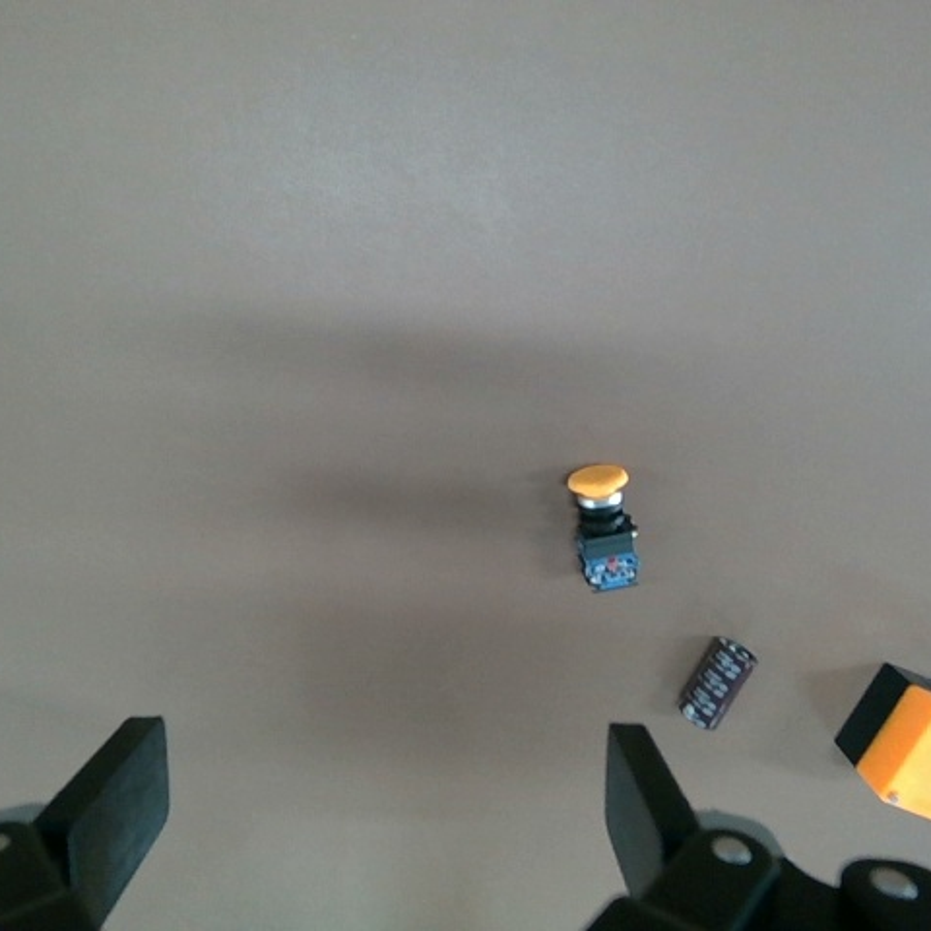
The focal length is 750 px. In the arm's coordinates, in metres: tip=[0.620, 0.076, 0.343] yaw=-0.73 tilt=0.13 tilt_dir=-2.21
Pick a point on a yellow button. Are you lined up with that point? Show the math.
Yellow button: pixel (596, 483)
Going straight down, the gripper lands at: (414, 431)
Gap right in the picture: about 0.117 m
Gap up in the picture: about -0.032 m
Picture right, in the arm's axes = (cos(yaw), sin(yaw)) = (cos(-0.73), sin(-0.73)) = (0.745, -0.667)
Picture up, in the arm's axes = (-sin(yaw), cos(yaw)) = (0.667, 0.745)
Move = gap right * picture right + gap up * picture up = 0.117 * (0.745, -0.667) + (-0.032) * (0.667, 0.745) = (0.066, -0.102) m
New position = tip + move = (0.620, 0.076) + (0.066, -0.102) = (0.686, -0.026) m
Length of the move = sqrt(0.066^2 + (-0.102)^2) = 0.121 m
Lined up (within 0.02 m)? 0.121 >= 0.02, so no
